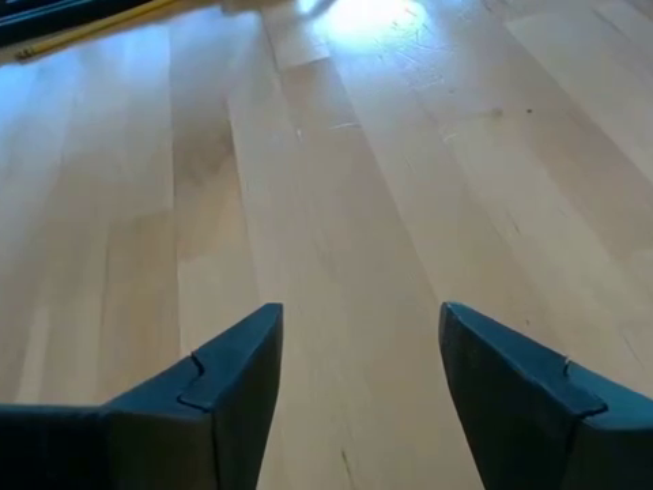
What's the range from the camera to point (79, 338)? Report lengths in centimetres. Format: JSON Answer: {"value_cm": 25.5}
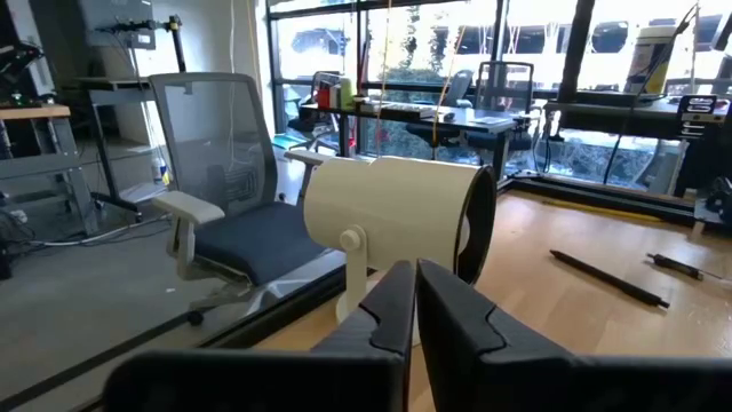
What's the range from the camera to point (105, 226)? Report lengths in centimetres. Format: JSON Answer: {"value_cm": 242.8}
